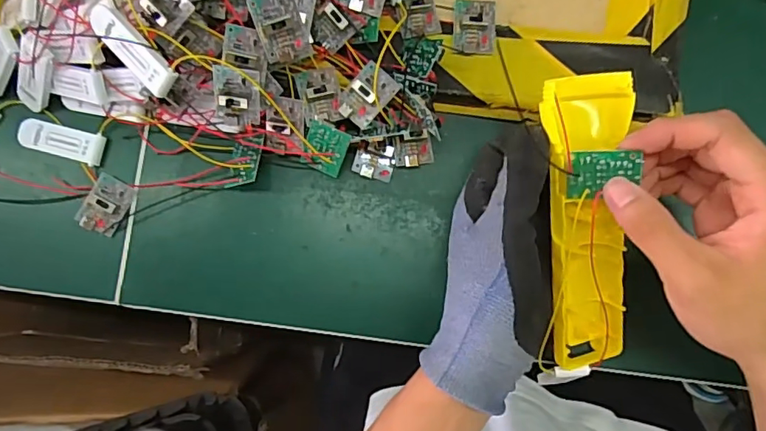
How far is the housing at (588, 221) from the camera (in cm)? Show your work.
Edge pixels: (586, 74), (586, 366)
Physical span: about 15.8 cm
Span in pixels = 366 - 74 = 292 px
Focal length: about 530 px
Distance = focal length * physical span / span in pixels = 530 * 15.8 / 292 = 28.7 cm
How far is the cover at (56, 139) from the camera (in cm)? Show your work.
Edge pixels: (18, 128), (103, 152)
Physical span: about 5.9 cm
Span in pixels = sqrt((103 - 18)^2 + (152 - 128)^2) = 88 px
Distance = focal length * physical span / span in pixels = 530 * 5.9 / 88 = 35.5 cm
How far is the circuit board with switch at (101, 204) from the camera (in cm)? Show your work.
Edge pixels: (118, 178), (89, 230)
Physical span: about 3.9 cm
Span in pixels = sqrt((118 - 89)^2 + (230 - 178)^2) = 60 px
Distance = focal length * physical span / span in pixels = 530 * 3.9 / 60 = 34.5 cm
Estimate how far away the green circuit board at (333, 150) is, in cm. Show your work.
Edge pixels: (332, 125), (316, 169)
Physical span: about 3.0 cm
Span in pixels = sqrt((332 - 316)^2 + (169 - 125)^2) = 47 px
Distance = focal length * physical span / span in pixels = 530 * 3.0 / 47 = 33.8 cm
